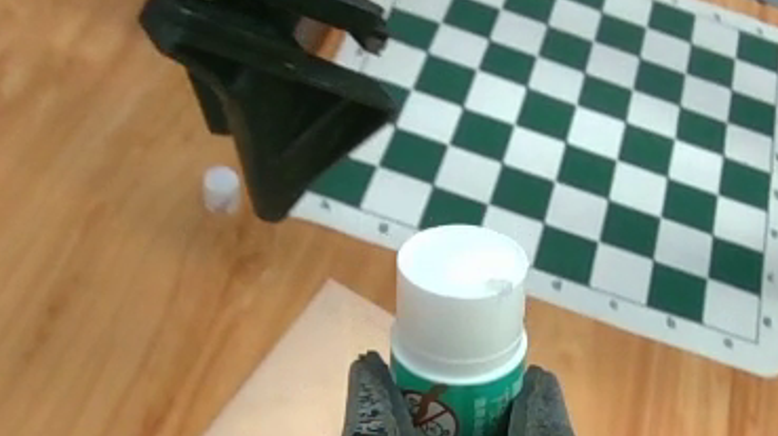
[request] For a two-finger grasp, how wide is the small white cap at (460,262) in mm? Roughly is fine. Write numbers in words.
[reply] Seventeen millimetres.
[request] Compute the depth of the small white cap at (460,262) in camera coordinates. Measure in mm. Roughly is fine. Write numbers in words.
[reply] One hundred twenty millimetres.
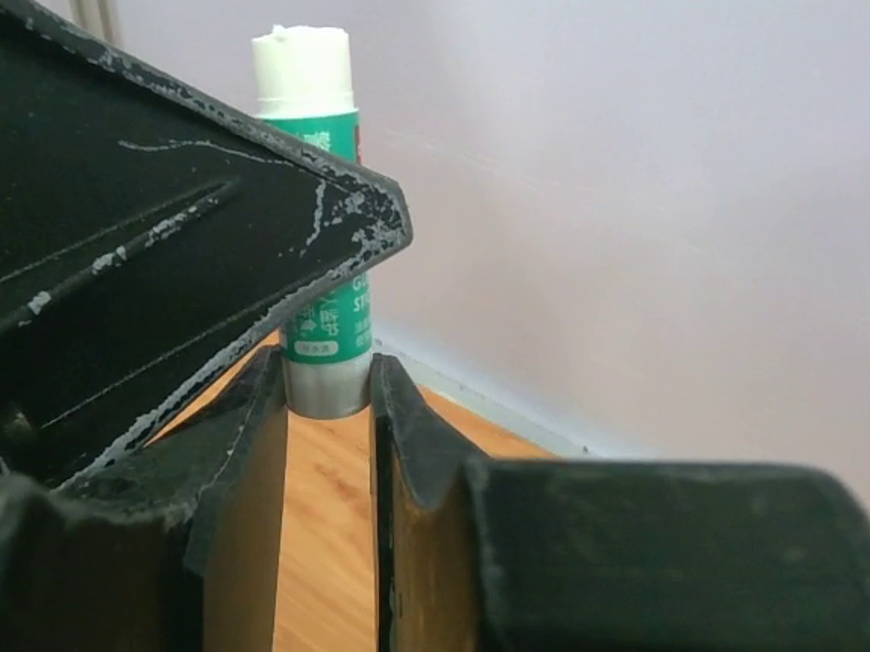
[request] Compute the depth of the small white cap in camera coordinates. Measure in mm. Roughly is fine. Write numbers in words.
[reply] One hundred eleven millimetres.
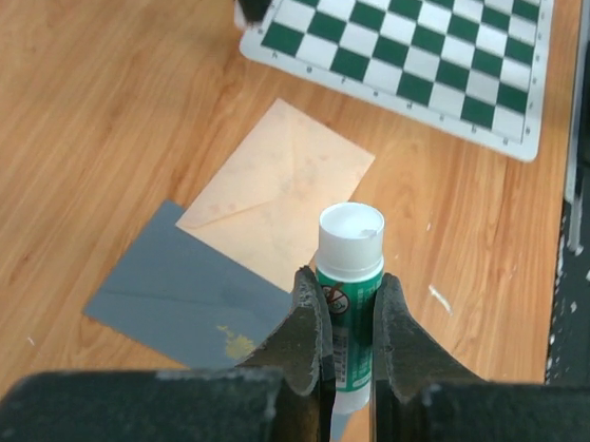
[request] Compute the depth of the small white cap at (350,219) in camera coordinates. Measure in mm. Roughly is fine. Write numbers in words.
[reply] One hundred twenty millimetres.
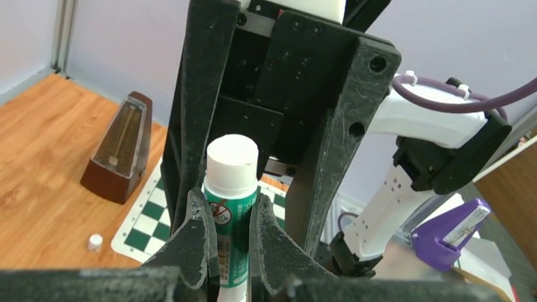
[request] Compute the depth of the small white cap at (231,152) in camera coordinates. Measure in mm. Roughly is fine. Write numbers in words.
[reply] One hundred nineteen millimetres.
